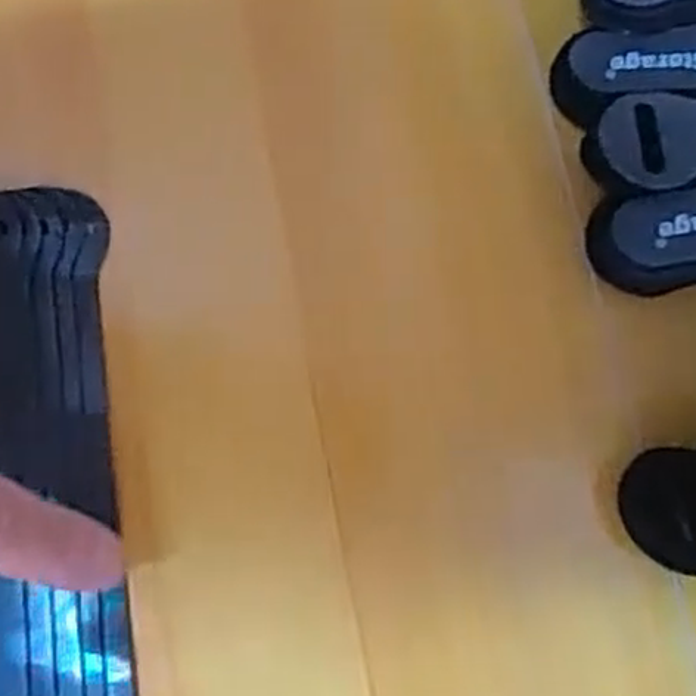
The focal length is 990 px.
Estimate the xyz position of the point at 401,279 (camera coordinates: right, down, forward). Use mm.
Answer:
(16, -22, 304)

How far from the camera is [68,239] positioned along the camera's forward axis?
27.8 cm

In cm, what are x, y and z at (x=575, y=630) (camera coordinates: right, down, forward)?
(6.0, 7.3, 29.0)

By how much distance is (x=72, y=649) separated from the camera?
0.901ft

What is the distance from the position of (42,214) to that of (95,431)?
0.209 ft

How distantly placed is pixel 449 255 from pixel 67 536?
134 mm

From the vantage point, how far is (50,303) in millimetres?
282

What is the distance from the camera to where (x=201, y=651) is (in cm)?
28.2

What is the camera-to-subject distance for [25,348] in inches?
11.16

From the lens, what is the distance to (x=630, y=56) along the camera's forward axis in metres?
0.26

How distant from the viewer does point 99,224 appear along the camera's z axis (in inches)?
11.02

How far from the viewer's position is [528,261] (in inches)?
11.80

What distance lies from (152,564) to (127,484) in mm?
22

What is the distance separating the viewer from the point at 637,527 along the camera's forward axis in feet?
0.89

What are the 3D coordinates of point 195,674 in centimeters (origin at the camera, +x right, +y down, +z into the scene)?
(-4.1, 8.3, 28.0)
